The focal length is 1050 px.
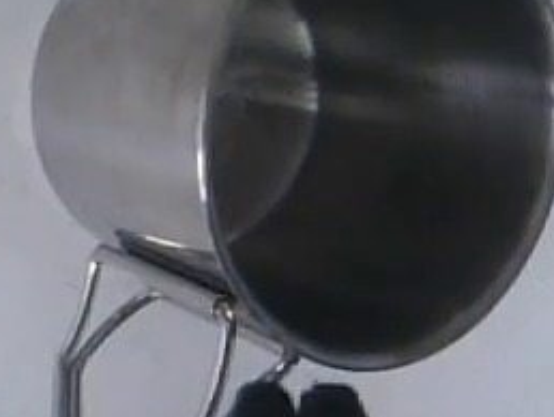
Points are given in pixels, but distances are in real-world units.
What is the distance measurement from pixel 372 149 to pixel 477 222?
37mm

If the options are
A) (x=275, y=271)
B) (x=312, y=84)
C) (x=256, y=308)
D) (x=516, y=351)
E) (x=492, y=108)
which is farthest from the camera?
(x=516, y=351)

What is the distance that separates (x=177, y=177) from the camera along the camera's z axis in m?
0.17

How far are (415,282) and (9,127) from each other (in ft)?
0.30

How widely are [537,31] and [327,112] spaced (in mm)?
64

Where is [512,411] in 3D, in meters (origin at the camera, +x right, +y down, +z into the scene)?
(0.072, 0.062, 0.326)

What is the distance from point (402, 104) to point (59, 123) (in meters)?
0.07

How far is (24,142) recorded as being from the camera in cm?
22.8

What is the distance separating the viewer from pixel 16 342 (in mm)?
233

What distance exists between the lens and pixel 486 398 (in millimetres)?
319

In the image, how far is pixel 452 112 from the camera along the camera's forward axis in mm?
215

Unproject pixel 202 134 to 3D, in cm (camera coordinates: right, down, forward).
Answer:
(-1.1, -1.1, 15.8)

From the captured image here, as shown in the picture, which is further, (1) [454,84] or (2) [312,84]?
(2) [312,84]

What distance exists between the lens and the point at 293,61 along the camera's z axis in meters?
0.25

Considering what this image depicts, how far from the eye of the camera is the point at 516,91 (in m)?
0.20

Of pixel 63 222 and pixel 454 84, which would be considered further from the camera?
pixel 63 222

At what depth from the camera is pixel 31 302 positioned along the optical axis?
0.23 meters

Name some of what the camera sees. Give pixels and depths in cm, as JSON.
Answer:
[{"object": "mug", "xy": [305, 121], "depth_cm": 25.3}]
